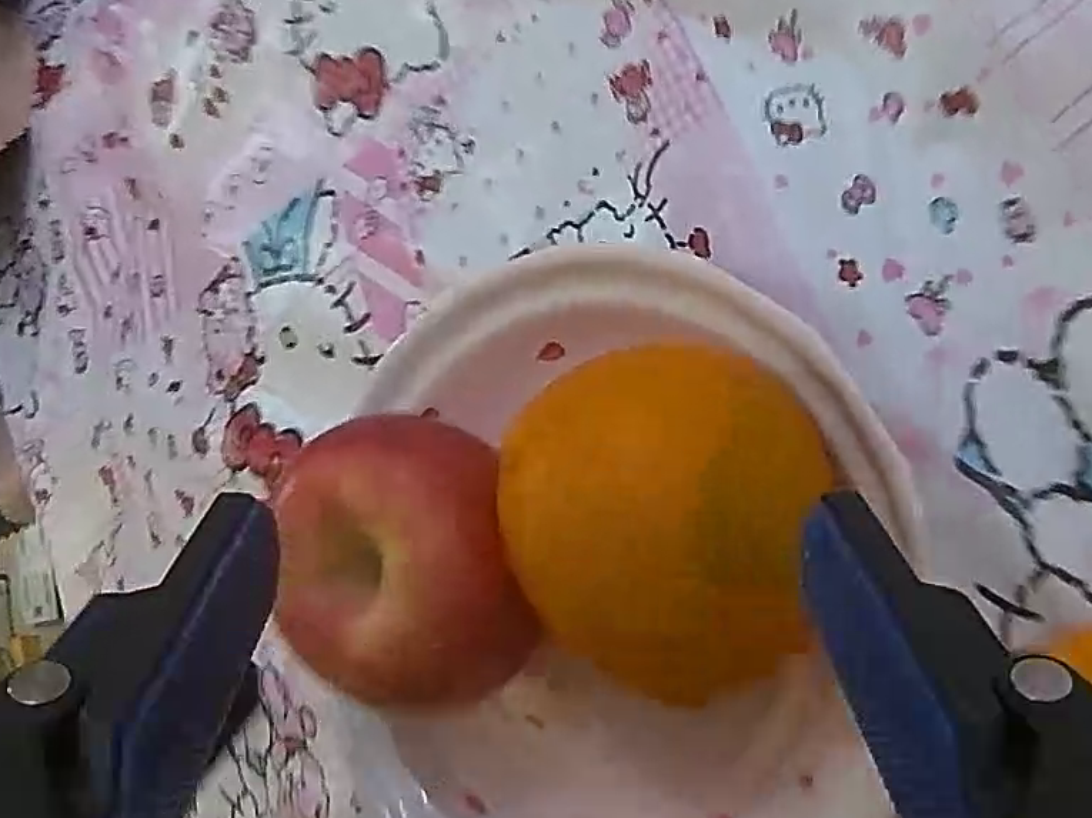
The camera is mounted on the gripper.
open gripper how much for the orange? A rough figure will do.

7 centimeters.

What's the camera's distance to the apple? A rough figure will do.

20 centimeters.

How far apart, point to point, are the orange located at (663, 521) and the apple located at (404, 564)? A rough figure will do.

7 centimeters.

